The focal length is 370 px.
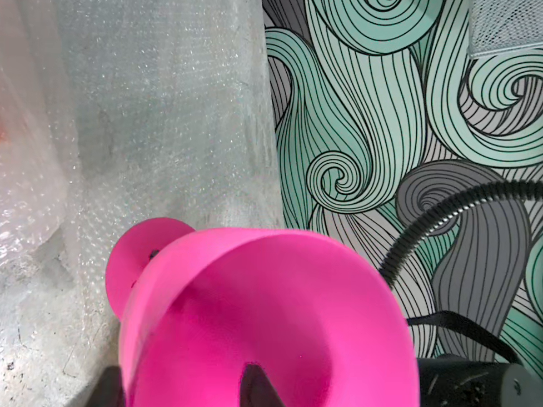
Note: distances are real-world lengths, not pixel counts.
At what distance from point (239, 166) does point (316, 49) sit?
25.9 centimetres

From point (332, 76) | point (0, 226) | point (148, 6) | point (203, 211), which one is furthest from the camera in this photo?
point (332, 76)

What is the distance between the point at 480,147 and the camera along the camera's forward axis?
641mm

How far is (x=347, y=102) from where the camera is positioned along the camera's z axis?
68.5 centimetres

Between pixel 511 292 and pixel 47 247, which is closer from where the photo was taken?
pixel 47 247

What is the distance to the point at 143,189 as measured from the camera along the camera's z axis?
0.376m

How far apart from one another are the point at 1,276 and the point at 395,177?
2.022ft

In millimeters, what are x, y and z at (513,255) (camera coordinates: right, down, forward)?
(353, 67, 684)

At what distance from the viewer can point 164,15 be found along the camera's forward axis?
38.8cm

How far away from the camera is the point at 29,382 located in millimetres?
275

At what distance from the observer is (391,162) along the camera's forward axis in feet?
2.285

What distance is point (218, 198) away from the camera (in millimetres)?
509

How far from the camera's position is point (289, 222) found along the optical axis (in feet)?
2.679

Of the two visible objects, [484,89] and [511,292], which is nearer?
[484,89]

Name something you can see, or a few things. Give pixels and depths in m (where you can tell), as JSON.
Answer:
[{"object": "unwrapped hot pink wine glass", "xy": [260, 345]}, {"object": "flat bubble wrap sheet", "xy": [145, 56], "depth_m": 0.366}]

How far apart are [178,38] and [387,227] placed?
49.9 cm

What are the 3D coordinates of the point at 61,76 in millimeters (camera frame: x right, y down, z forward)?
(-176, -100, 277)

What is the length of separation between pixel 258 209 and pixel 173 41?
301 millimetres
